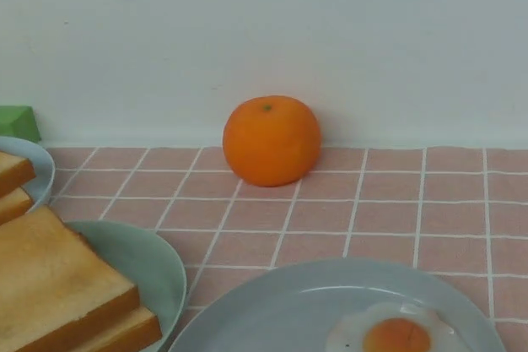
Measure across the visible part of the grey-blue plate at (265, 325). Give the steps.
Physical size ~ 18.1 cm
Opposite edges: (176, 339), (500, 339)
Apparent size = 500 - 176 = 324 px
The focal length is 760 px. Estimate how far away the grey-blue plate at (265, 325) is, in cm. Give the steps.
Distance = focal length * physical size / apparent size = 760 * 18.1 / 324 = 42.5 cm
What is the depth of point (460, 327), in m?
0.438
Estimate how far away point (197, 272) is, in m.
0.516
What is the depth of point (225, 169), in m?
0.629
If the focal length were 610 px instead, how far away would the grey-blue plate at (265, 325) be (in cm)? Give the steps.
Distance = focal length * physical size / apparent size = 610 * 18.1 / 324 = 34.1 cm
